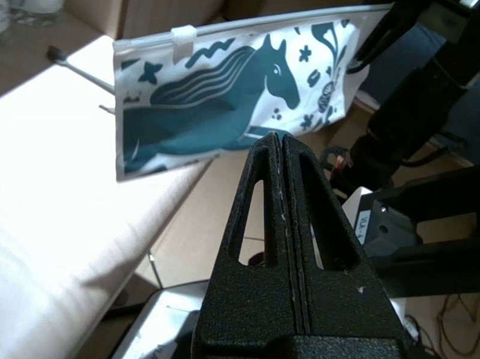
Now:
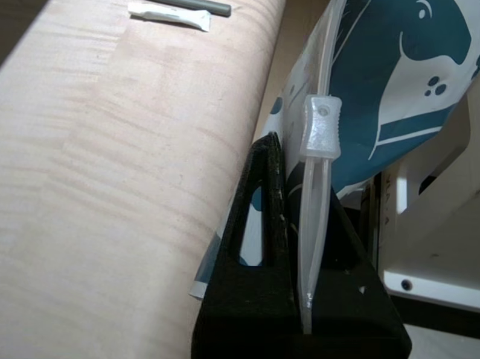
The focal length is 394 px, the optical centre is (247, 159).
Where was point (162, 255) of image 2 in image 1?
[37, 303]
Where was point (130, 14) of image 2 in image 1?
[99, 104]
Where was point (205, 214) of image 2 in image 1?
[90, 279]
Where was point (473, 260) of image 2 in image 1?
out of view
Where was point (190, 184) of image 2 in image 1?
[87, 251]
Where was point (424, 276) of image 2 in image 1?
out of view
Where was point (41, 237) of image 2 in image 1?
out of view
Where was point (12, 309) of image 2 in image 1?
out of view
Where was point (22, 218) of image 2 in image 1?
out of view
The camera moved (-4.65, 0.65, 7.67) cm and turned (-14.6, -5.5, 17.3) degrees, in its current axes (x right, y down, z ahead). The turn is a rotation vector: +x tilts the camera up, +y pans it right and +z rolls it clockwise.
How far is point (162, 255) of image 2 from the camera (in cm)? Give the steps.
Same point in image 1: (37, 303)
Lens distortion: small
Corrected for the turn = (37, 303) rotated by (14.6, 5.5, -17.3) degrees = (127, 238)
Shift in x = 127 - 162 = -35 px
Pixels from centre = 127 - 247 = -120 px
Depth = (focal length × move right - pixels from centre × move ahead) / shift = (394 × (-4.65) - (-120) × 7.67) / (-35) = (-1832.1 - (-920.4)) / (-35) = -911.7 / (-35) = 26.0 cm
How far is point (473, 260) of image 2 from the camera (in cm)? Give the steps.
Same point in image 1: out of view, so can't triangulate
Depth ≈ 35.0 cm
